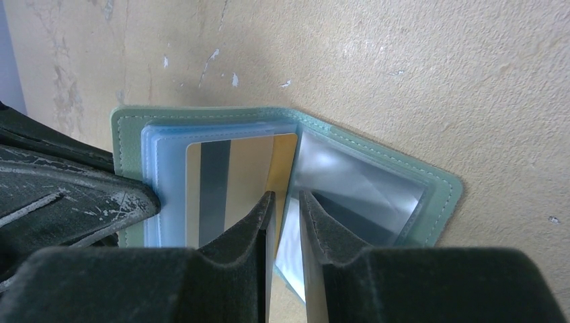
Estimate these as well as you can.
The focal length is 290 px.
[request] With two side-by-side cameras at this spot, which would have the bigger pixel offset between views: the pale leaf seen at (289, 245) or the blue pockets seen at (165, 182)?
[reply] the blue pockets
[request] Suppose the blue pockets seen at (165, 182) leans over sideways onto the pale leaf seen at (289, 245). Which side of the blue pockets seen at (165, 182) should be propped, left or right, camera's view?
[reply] right
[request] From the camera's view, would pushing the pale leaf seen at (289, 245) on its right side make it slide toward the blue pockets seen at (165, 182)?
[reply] yes
